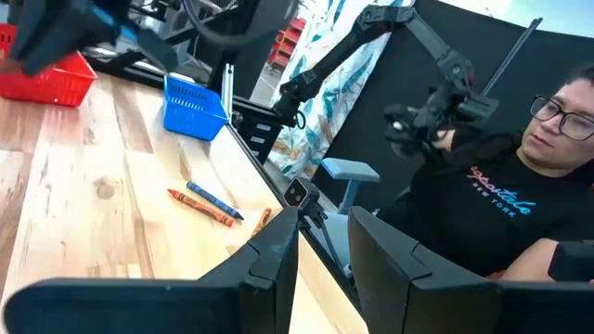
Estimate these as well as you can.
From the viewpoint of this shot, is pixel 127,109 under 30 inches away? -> Yes
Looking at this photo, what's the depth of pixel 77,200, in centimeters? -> Estimated at 30.6 centimeters.
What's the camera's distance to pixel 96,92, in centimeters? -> 53.1 centimeters or so.
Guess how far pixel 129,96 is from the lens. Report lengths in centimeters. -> It's 57.7 centimeters away.
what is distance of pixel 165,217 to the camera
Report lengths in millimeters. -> Looks like 347 millimeters.
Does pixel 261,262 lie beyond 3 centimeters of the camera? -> Yes
